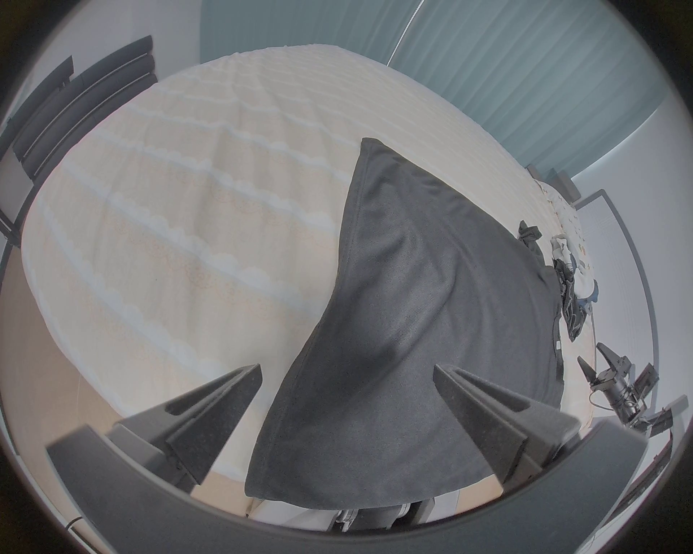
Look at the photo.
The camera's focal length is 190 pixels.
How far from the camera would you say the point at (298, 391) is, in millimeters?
around 120 millimeters

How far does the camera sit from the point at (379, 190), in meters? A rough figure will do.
around 0.21 meters

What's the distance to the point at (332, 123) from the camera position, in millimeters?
around 239 millimeters

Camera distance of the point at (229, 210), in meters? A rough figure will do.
around 0.15 meters

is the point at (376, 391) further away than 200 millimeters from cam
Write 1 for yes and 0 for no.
0

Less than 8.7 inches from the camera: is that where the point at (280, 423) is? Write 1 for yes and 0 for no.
1

